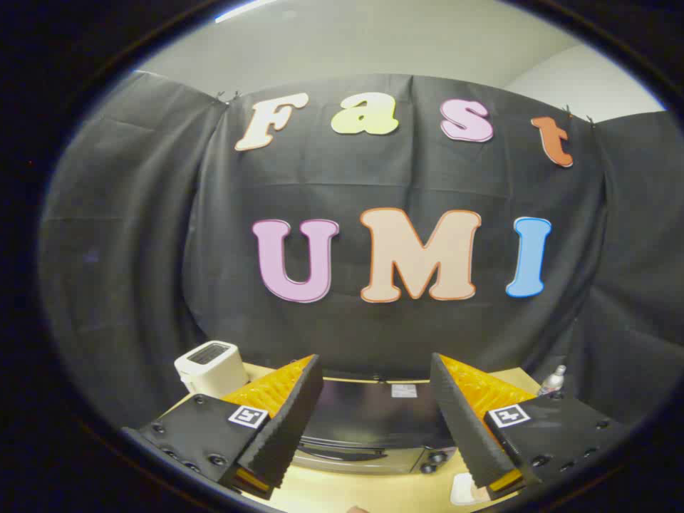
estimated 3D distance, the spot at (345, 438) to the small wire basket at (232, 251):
Can't see any small wire basket.
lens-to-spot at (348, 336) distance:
0.71 m.
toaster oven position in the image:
(372, 427)
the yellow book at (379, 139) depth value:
Can't see any yellow book.
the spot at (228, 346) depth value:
0.64 m.
